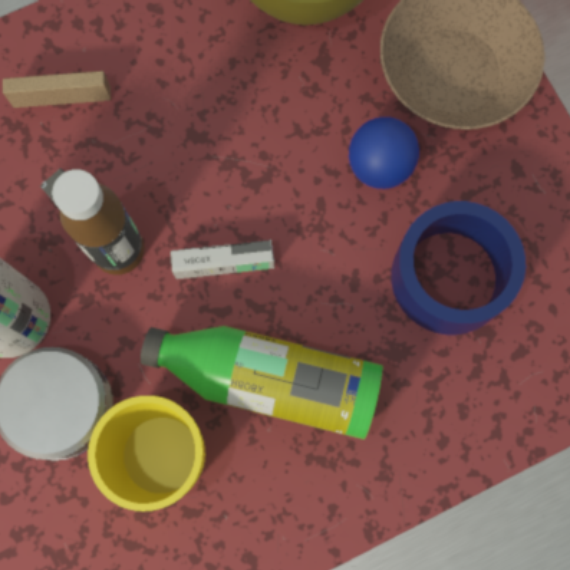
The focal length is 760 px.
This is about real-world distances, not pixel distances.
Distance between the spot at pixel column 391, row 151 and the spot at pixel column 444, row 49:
13.4 cm
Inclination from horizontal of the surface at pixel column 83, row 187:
0°
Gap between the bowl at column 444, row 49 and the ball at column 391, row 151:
1.2 cm
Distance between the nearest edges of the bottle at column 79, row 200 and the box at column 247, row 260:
2.6 cm
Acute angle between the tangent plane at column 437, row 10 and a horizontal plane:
45°
